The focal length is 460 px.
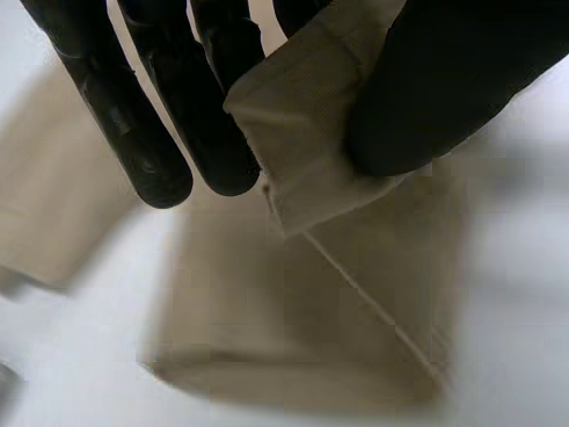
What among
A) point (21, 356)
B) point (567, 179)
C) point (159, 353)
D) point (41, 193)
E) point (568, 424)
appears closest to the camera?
point (568, 424)

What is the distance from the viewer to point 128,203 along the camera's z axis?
309 millimetres

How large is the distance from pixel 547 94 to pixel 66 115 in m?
0.367

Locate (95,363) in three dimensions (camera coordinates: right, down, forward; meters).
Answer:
(-0.106, 0.084, 0.258)

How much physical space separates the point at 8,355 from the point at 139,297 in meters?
0.103

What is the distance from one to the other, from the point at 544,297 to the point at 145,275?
0.209 m

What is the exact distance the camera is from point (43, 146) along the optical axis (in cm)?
39.1

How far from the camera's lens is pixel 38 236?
0.336 meters

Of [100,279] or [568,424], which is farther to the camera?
[100,279]

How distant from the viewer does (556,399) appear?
0.549ft

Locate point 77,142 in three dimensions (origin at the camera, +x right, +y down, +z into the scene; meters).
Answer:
(-0.170, -0.058, 0.369)

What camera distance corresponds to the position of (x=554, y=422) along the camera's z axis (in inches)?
6.48

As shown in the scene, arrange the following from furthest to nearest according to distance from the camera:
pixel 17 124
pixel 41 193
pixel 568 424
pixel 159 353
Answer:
pixel 17 124 → pixel 41 193 → pixel 159 353 → pixel 568 424

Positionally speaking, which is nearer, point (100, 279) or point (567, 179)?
point (567, 179)

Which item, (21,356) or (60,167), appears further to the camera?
(60,167)

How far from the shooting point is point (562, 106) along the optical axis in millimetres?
211

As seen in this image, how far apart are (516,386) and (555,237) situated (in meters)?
0.063

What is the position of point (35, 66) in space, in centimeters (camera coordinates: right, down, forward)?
(-26.4, -15.5, 47.3)

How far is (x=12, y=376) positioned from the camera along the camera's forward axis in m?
0.281

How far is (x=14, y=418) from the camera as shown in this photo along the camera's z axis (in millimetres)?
265

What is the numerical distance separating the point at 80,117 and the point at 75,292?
0.167m

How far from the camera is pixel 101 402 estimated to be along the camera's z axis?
0.244 meters
